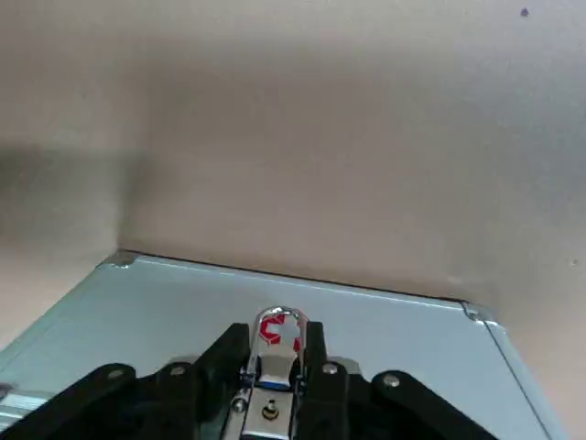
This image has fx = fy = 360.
Question: Find how much deeper the spot at pixel (41, 112) is than the side latch @ (276, 331) in this image.
Answer: Around 3.4 cm.

Question: The spot at pixel (404, 177) — depth?
Answer: Around 19.5 cm.

Question: Give me the direct distance from the spot at pixel (40, 245) to the side latch @ (276, 331).
Answer: Around 18.6 cm.

Question: I'd like the distance from the camera to the spot at pixel (480, 364).
Answer: Around 17.1 cm.

Question: Give an estimate of the distance between the spot at pixel (422, 129) and the spot at pixel (480, 364).
Answer: Around 12.0 cm.

